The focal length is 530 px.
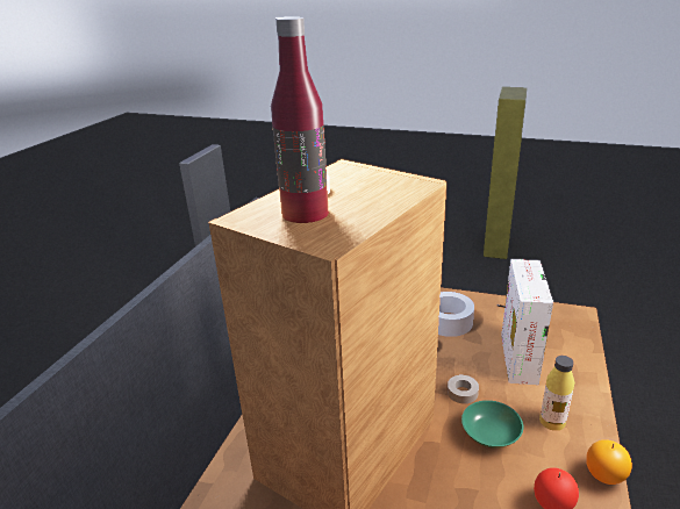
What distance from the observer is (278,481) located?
2.792ft

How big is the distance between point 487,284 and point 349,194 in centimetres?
229.1

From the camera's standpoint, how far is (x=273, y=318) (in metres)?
0.676

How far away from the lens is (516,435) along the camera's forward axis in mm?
918

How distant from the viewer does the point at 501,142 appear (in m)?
2.784

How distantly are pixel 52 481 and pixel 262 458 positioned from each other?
32.9cm

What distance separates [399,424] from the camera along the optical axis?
2.785 feet

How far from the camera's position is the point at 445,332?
1194mm

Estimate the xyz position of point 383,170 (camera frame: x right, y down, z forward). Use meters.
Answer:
(0.067, -0.131, 0.817)

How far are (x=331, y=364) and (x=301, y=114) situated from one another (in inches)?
11.64

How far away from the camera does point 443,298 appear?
125.9 cm

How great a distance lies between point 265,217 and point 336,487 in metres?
0.394

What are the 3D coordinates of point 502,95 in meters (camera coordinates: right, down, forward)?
(0.863, -0.842, 2.740)

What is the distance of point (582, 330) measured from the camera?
1.189m

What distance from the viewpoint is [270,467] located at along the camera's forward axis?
84.7cm

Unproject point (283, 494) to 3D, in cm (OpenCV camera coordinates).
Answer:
(-8.9, 38.3, 86.0)

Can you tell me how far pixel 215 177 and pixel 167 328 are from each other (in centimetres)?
139.4

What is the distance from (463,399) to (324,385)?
1.436ft
